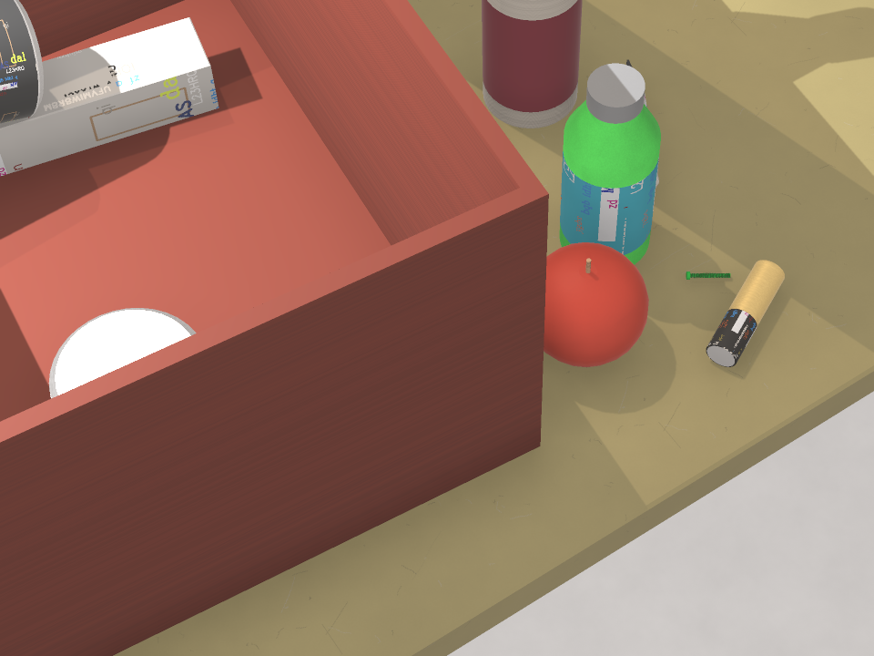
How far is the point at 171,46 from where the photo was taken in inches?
43.46

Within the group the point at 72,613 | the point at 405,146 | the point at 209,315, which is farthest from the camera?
the point at 209,315

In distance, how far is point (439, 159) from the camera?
908 millimetres

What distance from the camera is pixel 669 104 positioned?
112.4 centimetres

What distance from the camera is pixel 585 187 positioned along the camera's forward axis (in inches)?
39.27

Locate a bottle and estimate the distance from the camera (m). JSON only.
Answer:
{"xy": [610, 165], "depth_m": 0.978}

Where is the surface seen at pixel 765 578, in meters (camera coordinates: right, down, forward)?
(0.321, 0.244, 1.816)

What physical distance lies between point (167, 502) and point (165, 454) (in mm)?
40

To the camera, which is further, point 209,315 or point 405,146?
point 209,315

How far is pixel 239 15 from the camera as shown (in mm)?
1171

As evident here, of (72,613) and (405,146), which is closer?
(72,613)

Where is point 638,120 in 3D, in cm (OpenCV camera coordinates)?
(10.5, -10.8, 97.1)

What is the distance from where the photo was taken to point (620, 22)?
3.812ft

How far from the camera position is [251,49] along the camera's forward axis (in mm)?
1154

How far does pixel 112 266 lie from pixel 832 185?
421mm

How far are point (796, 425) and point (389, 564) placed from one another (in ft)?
0.77

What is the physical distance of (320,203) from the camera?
1086mm

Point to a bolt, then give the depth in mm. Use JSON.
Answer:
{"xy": [707, 275], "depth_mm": 1050}

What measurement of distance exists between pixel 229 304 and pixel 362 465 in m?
0.18
